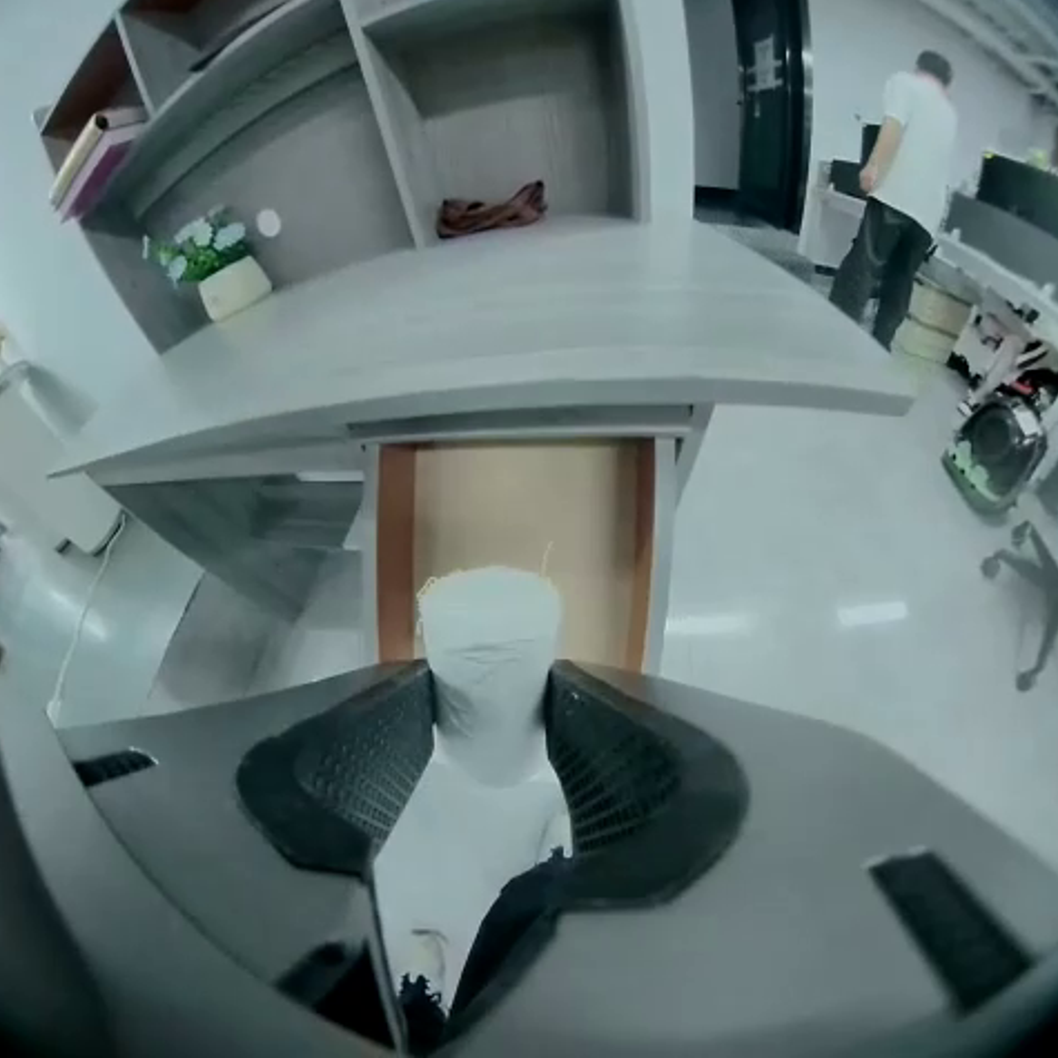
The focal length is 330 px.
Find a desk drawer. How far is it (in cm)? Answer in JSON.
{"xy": [580, 513], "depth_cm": 23.5}
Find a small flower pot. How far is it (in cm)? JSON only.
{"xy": [243, 283], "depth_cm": 42.6}
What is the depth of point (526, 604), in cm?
10.0
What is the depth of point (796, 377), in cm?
9.5
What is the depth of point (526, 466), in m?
0.242
